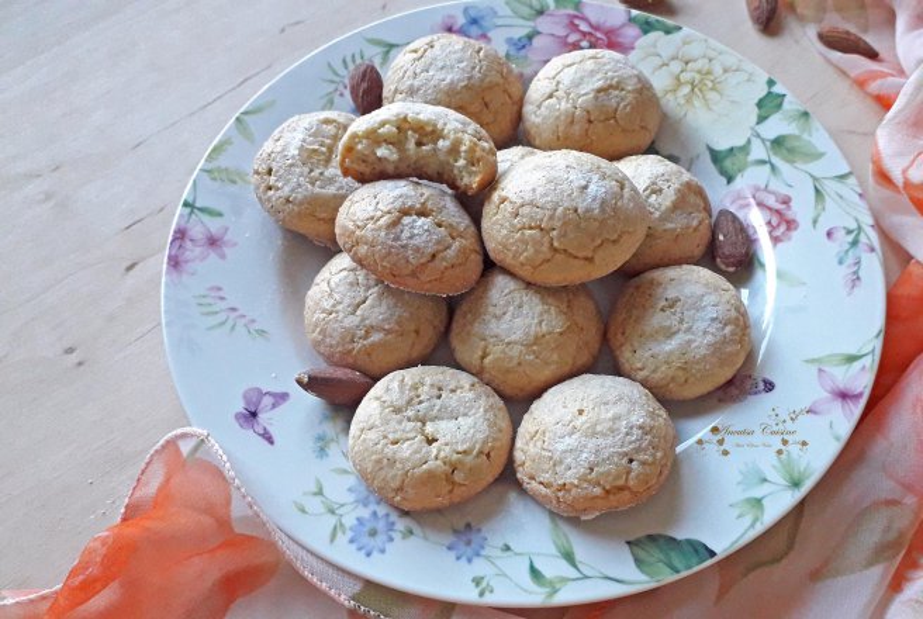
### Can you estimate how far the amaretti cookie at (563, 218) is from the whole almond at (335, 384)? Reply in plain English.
The whole almond at (335, 384) and the amaretti cookie at (563, 218) are 0.085 meters apart.

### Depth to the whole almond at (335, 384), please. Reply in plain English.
Along the camera's viewing axis, the whole almond at (335, 384) is 0.430 meters out.

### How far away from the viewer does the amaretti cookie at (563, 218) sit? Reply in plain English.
From the lens, the amaretti cookie at (563, 218) is about 0.418 meters away.

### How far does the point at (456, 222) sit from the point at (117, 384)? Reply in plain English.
The point at (456, 222) lies at a distance from the point at (117, 384) of about 0.130 meters.

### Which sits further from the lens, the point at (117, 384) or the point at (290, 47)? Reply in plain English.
In this photo, of the point at (290, 47) and the point at (117, 384), the more distant one is the point at (290, 47).

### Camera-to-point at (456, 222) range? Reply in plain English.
The photo places the point at (456, 222) at a depth of 0.427 meters.

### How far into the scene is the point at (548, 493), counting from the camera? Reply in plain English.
From where the picture was taken, the point at (548, 493) is about 0.408 meters away.

